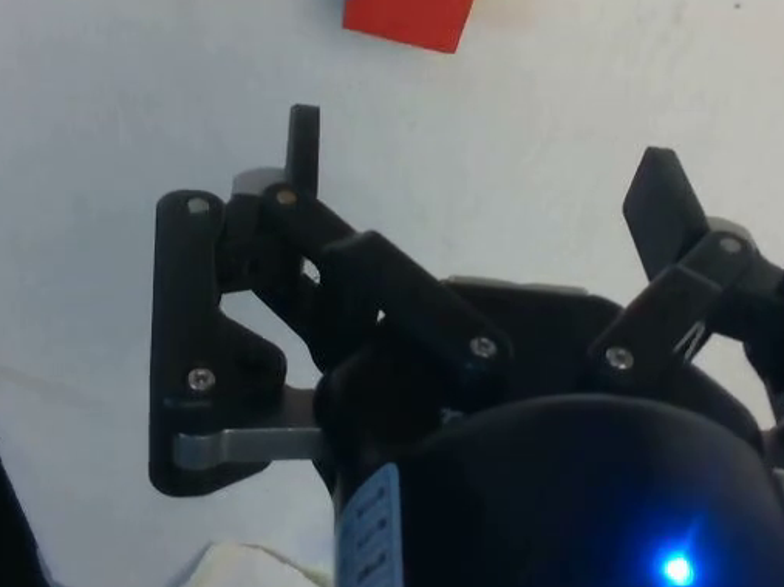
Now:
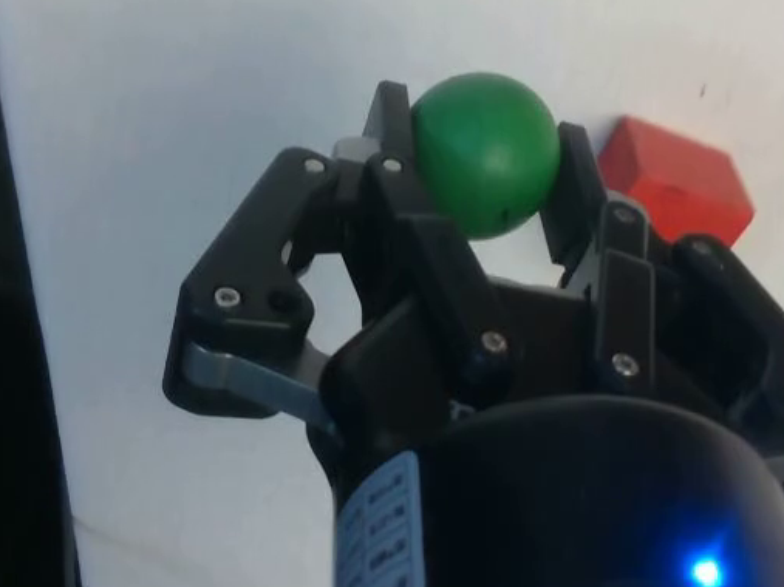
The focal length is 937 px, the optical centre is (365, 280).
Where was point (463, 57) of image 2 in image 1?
out of view
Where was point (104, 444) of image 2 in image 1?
out of view
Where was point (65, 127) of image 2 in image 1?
out of view
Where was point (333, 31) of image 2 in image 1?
out of view
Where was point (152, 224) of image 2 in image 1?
out of view
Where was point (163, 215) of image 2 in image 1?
out of view
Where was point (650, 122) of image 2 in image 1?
out of view
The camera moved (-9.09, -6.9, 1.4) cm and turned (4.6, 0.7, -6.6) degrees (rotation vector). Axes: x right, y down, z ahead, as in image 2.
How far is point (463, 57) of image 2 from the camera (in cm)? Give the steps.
Match in image 1: out of view, so can't triangulate
Depth ~ 38.6 cm
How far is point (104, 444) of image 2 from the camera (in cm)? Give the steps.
Match in image 1: out of view, so can't triangulate
Depth ~ 54.3 cm
